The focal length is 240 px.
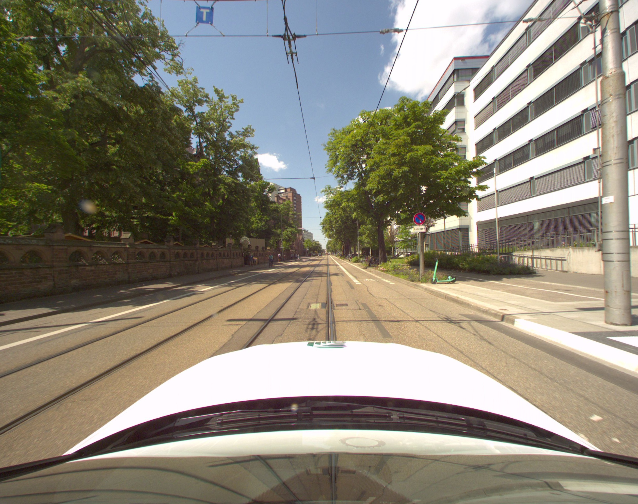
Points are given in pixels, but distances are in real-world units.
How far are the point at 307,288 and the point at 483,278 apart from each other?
29.3ft

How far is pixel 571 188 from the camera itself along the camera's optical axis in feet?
54.3

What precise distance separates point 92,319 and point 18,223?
14115 mm

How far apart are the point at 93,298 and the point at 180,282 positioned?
18.3 feet

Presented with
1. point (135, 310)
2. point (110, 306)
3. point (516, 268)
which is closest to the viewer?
point (135, 310)

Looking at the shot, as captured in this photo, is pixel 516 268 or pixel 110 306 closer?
pixel 110 306

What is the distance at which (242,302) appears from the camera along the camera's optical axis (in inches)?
308

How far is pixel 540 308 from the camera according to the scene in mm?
5874

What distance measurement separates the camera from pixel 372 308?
21.2ft

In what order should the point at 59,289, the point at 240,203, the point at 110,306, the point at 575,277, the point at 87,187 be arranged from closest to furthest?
1. the point at 110,306
2. the point at 59,289
3. the point at 575,277
4. the point at 87,187
5. the point at 240,203

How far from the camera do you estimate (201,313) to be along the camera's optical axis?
20.8ft

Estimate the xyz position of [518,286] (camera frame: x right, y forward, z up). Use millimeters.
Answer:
(7683, 9396, -1394)

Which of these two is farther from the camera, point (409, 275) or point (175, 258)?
point (175, 258)

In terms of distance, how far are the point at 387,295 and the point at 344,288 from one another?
84.2 inches

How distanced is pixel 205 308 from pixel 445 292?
7991 mm

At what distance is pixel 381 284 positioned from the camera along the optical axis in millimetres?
11712

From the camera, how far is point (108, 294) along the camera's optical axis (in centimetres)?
1029

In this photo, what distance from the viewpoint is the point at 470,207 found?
27404 mm

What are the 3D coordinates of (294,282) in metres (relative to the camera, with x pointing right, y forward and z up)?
(-1.57, 13.04, -1.72)

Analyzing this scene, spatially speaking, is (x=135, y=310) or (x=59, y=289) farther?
(x=59, y=289)

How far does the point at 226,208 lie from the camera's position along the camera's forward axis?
31488 millimetres

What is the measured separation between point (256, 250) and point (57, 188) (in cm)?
2343

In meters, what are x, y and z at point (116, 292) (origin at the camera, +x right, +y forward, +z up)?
(-9.29, 10.68, -1.86)
